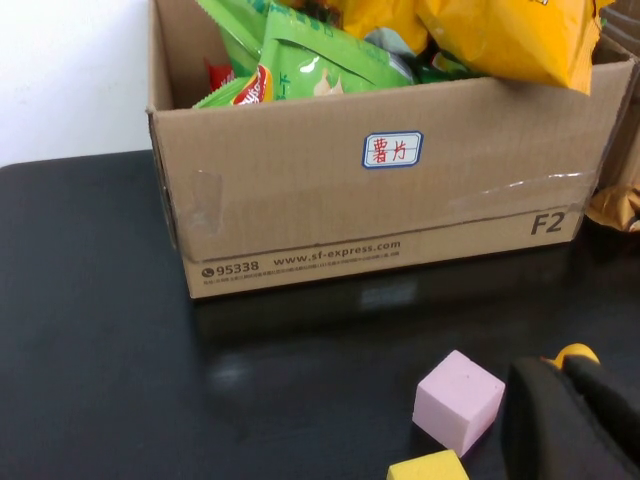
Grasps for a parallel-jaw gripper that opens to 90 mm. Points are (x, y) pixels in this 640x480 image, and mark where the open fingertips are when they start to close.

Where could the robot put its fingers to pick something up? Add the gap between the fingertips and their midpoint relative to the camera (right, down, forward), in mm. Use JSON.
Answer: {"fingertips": [[412, 374], [506, 453]], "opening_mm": 72, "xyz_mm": [84, 99, 365]}

